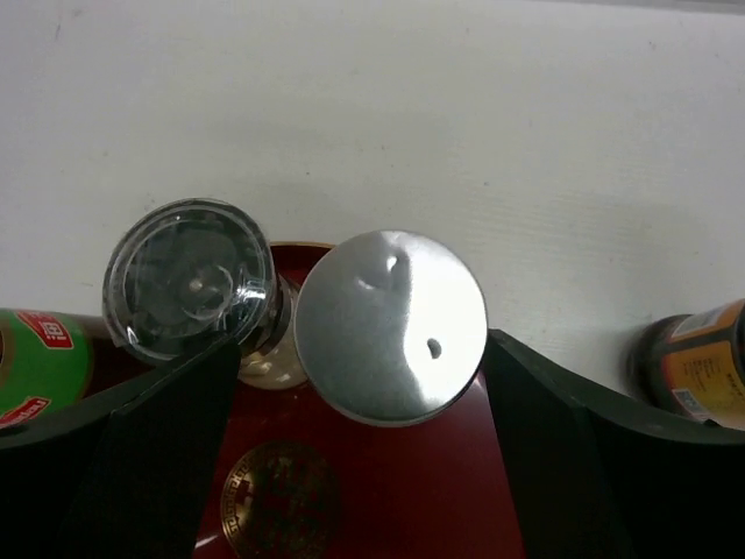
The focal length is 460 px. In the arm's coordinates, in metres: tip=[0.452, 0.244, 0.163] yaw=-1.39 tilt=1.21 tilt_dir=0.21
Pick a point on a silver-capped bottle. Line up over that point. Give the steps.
Silver-capped bottle: pixel (390, 327)
Spot straight below the gripper: (359, 343)
Offset right in the picture ≈ 0.011 m
Offset up in the picture ≈ 0.001 m
Picture right, in the arm's axes = (cos(yaw), sin(yaw)) = (cos(-1.39), sin(-1.39)) = (0.180, -0.984)
Picture up, in the arm's axes = (-sin(yaw), cos(yaw)) = (0.984, 0.180)
Move = offset right × picture right + offset up × picture up = 0.011 × (0.180, -0.984) + 0.001 × (0.984, 0.180) = (0.003, -0.011) m
Target = tip + move = (0.452, 0.244) + (0.003, -0.011) = (0.455, 0.233) m
Distance to move = √(0.003² + (-0.011)²) = 0.011 m
Lined up before the move (within 0.02 m)? 0.011 < 0.02, so yes
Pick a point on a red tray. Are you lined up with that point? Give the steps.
Red tray: pixel (466, 501)
Spot straight below the gripper: (359, 343)
Offset right in the picture ≈ 0.044 m
Offset up in the picture ≈ -0.062 m
Picture right, in the arm's axes = (cos(yaw), sin(yaw)) = (cos(-1.39), sin(-1.39)) = (0.180, -0.984)
Picture up, in the arm's axes = (-sin(yaw), cos(yaw)) = (0.984, 0.180)
Move = offset right × picture right + offset up × picture up = 0.044 × (0.180, -0.984) + (-0.062) × (0.984, 0.180) = (-0.053, -0.054) m
Target = tip + move = (0.452, 0.244) + (-0.053, -0.054) = (0.399, 0.190) m
Distance to move = √((-0.053)² + (-0.054)²) = 0.076 m
Lined up (within 0.02 m)? 0.076 ≥ 0.02, so no
